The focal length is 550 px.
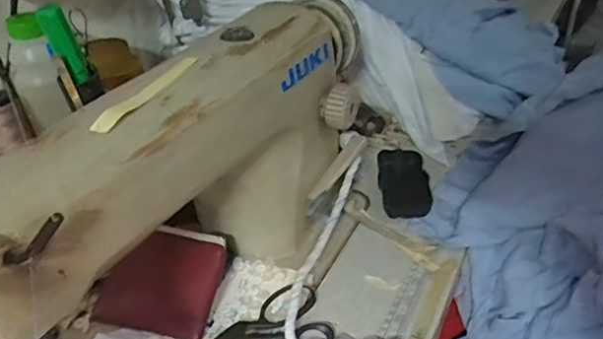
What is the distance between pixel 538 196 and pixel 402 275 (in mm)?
150

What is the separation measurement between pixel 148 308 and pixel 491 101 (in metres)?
0.532

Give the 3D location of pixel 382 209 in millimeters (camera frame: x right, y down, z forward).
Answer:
(87, 43, 587)

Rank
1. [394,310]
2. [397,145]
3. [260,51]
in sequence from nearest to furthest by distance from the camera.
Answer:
[260,51]
[394,310]
[397,145]

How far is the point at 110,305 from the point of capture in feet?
1.589

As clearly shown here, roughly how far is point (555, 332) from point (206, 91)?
0.353m

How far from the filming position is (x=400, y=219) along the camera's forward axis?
0.584 meters

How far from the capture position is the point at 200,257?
0.491 m

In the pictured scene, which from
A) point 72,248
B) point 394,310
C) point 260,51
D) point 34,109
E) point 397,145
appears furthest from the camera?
point 397,145

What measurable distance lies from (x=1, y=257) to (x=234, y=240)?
284 millimetres

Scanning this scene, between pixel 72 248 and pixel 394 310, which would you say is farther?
pixel 394 310

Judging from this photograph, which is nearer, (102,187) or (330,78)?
(102,187)

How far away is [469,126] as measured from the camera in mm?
736

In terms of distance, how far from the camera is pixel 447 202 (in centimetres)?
61.8

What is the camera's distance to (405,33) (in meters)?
0.727

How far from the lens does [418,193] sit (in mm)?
589

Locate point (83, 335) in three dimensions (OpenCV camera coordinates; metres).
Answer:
(-0.192, 0.146, 0.483)

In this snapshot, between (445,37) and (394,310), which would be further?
(445,37)

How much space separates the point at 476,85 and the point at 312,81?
34.5 cm

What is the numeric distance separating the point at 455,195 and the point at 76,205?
1.461ft

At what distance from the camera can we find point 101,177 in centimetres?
30.7

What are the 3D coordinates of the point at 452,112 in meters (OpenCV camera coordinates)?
(0.200, -0.075, 0.735)

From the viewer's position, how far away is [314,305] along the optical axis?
19.46 inches
